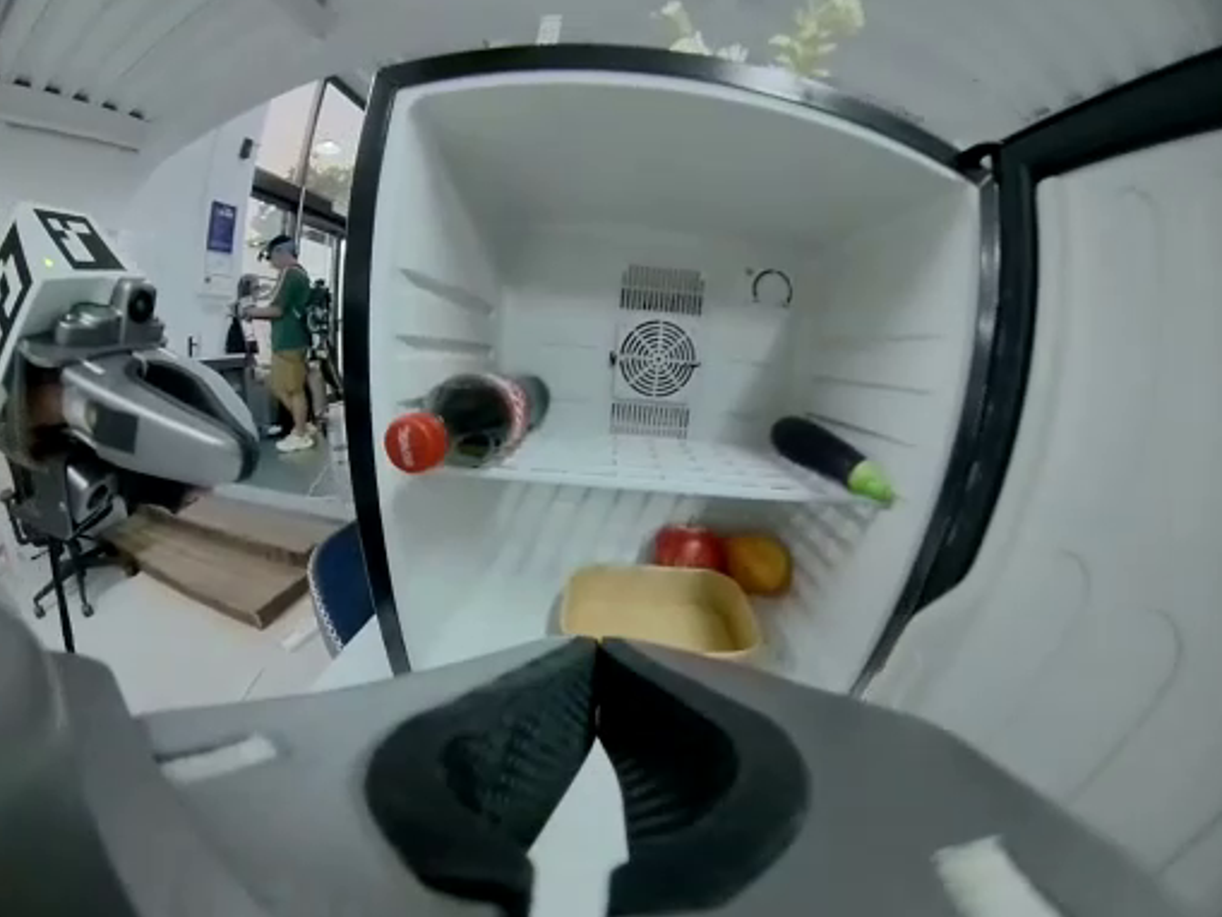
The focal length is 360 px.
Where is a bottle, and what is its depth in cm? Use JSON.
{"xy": [471, 421], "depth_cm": 22.5}
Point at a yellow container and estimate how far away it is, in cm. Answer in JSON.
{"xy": [680, 608], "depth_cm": 36.2}
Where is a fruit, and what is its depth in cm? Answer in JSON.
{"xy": [759, 565], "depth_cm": 37.7}
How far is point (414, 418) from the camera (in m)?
0.169
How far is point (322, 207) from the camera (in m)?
3.195
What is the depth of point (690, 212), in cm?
29.8
